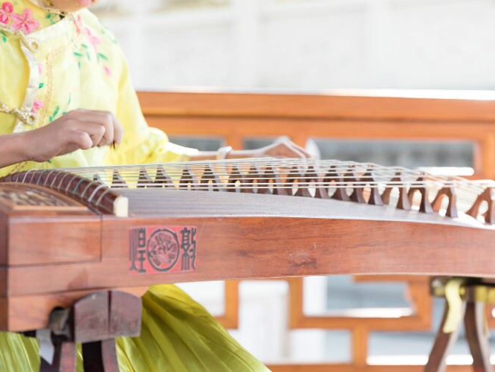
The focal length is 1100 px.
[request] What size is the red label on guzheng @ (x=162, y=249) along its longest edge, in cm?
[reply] 11.0cm
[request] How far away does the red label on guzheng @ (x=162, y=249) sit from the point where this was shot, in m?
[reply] 1.829m
